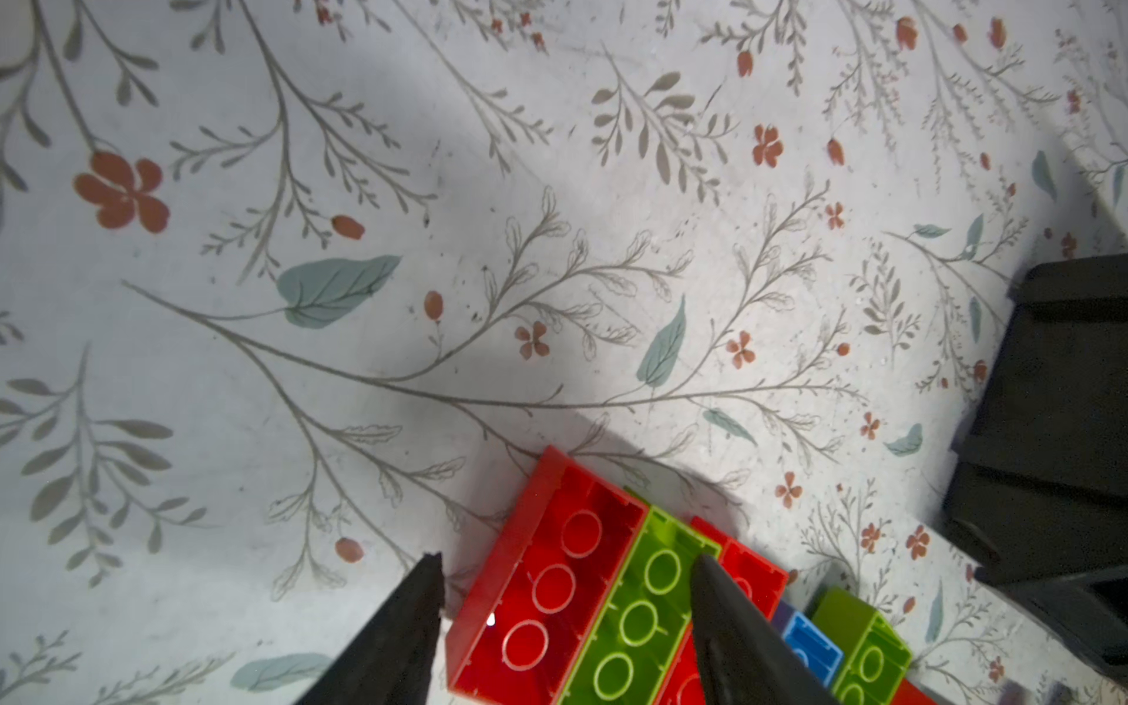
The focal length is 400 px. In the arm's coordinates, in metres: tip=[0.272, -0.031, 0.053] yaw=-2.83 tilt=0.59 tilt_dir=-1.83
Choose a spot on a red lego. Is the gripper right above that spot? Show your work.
Red lego: pixel (542, 586)
Where the gripper would land: (538, 537)
Error right in the image ≈ 0.001 m
Error up in the image ≈ -0.012 m
Image right, in the arm's axes = (cos(yaw), sin(yaw)) = (cos(-2.83), sin(-2.83)) = (-0.952, -0.307)
Image up, in the arm's axes = (-sin(yaw), cos(yaw)) = (0.307, -0.952)
Move = error right × image right + error up × image up = 0.001 × (-0.952, -0.307) + (-0.012) × (0.307, -0.952) = (-0.005, 0.011) m
Goal = tip + move = (0.272, -0.031) + (-0.005, 0.011) = (0.267, -0.020) m
Length of the move = √((-0.005)² + 0.011²) = 0.012 m
Lined up (within 0.02 m)? 0.012 < 0.02, so yes
